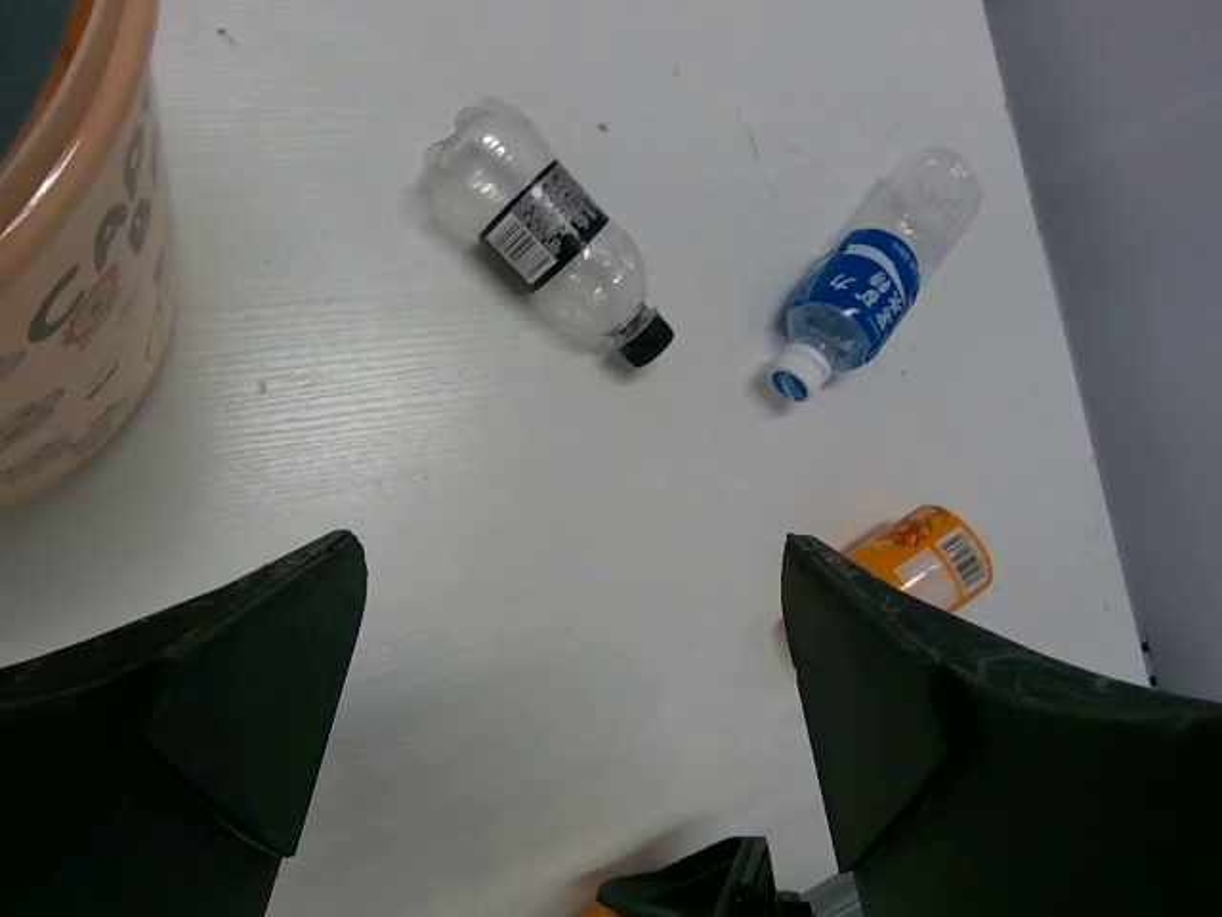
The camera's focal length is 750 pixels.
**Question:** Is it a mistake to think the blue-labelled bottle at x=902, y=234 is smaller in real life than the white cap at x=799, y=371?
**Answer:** yes

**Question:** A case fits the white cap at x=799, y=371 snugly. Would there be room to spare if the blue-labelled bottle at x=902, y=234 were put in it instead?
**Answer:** no

